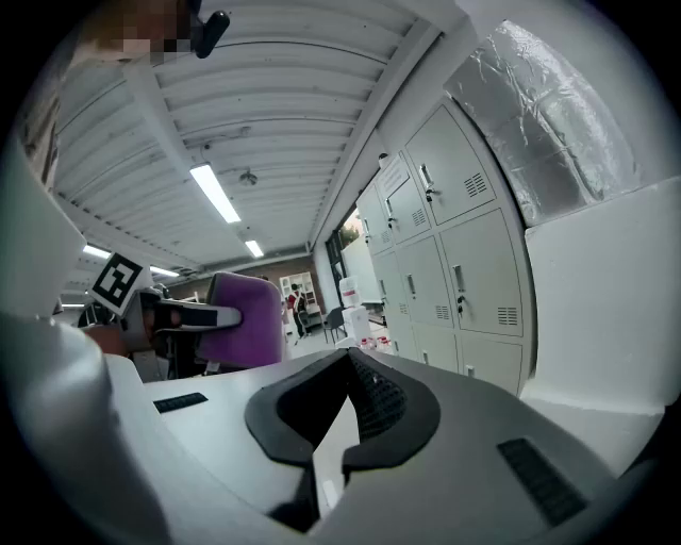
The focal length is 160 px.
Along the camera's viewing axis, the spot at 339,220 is 11.2 feet out.
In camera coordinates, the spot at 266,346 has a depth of 0.6 feet.
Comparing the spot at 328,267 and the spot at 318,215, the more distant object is the spot at 328,267.
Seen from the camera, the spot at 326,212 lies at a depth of 9.9 feet.
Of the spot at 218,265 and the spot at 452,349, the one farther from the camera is the spot at 218,265.
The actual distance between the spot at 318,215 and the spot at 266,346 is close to 11.5 feet.
